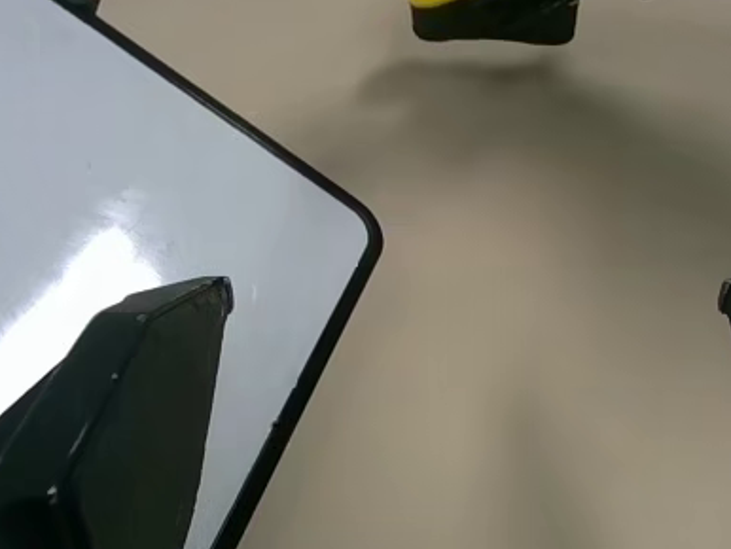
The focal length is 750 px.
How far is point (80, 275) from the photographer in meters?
0.159

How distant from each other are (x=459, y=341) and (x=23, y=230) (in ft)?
0.373

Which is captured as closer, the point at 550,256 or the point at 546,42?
the point at 550,256

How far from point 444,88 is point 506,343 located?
6.00 inches

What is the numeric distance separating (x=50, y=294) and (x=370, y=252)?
78 mm

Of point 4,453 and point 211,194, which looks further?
point 211,194

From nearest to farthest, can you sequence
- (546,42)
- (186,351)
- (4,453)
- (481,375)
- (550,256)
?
1. (4,453)
2. (186,351)
3. (481,375)
4. (550,256)
5. (546,42)

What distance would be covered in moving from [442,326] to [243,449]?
0.078 meters

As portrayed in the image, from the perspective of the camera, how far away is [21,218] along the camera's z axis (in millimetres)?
159

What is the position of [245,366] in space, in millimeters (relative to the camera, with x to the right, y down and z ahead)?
(-26, 20, 165)

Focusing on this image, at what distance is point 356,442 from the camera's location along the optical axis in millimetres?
187

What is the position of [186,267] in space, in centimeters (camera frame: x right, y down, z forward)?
(-4.0, -0.2, 17.1)

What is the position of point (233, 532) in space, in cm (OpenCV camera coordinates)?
(-2.5, 4.9, 14.5)

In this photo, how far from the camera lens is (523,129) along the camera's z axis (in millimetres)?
290

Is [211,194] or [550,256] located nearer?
[211,194]

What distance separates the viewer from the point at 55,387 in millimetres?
69

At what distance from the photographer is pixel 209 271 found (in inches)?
6.81

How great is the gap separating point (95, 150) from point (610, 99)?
8.38 inches

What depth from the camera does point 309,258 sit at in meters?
0.188

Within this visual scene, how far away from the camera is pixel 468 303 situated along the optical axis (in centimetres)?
22.0

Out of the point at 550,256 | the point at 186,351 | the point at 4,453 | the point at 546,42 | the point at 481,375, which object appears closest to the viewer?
the point at 4,453

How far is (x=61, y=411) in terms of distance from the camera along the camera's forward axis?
0.218 ft
